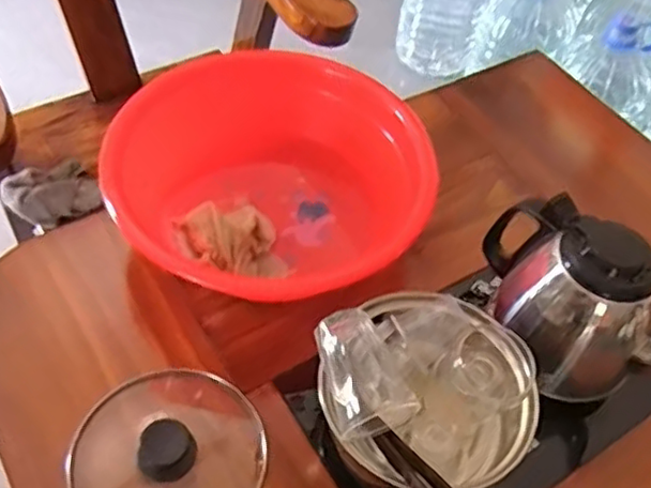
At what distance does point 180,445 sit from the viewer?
528 mm

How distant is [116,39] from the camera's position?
127.8cm

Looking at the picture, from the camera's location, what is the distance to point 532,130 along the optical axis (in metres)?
0.86

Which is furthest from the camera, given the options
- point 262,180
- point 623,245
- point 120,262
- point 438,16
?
point 438,16

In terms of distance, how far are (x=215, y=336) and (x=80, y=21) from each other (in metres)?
0.85

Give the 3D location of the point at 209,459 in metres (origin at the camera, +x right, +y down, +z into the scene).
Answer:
(-0.111, 0.206, 0.656)

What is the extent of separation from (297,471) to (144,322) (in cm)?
20.4

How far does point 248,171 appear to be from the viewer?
0.78m

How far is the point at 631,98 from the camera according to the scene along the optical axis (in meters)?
1.51

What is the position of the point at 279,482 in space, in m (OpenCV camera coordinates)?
(-0.036, 0.190, 0.550)

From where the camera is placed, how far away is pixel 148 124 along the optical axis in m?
0.67

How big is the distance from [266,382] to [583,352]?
0.27 m

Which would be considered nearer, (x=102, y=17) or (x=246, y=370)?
(x=246, y=370)

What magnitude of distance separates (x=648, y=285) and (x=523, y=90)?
0.42 m

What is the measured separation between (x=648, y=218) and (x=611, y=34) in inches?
34.12

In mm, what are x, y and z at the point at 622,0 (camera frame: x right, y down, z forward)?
(715, -586, 1657)

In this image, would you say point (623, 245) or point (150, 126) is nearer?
point (623, 245)

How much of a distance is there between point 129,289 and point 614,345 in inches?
17.22

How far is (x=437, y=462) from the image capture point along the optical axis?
1.632 ft

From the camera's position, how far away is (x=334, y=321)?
1.666ft

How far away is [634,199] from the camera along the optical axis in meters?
0.79

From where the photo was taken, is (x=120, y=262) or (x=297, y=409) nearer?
(x=297, y=409)

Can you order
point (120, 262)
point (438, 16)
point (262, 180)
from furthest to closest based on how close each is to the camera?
1. point (438, 16)
2. point (262, 180)
3. point (120, 262)
